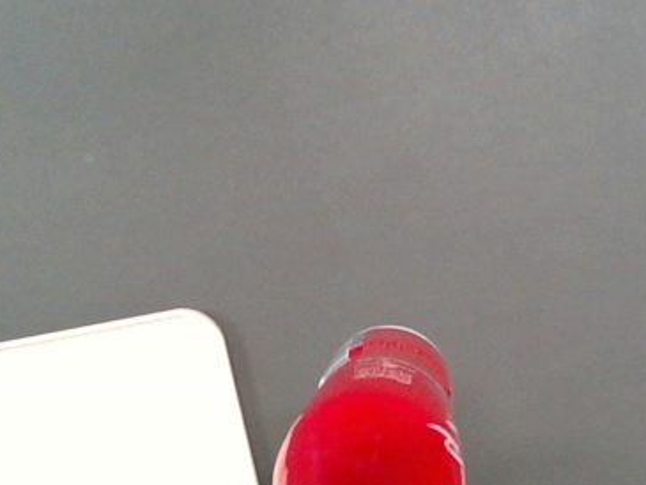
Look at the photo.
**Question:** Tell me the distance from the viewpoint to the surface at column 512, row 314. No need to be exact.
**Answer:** 540 millimetres.

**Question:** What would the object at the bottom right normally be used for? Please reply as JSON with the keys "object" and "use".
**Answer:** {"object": "red bottle", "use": "holding a drink"}

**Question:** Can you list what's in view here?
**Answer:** There is a red bottle and a flat white object with a rounded corner, both on a plain grey surface.

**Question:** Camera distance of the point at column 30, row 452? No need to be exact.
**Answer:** 598 millimetres.

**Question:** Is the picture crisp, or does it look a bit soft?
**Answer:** It looks a bit soft and grainy, with fine details hard to make out.

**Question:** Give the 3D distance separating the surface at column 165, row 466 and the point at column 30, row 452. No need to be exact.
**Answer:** 118 millimetres.

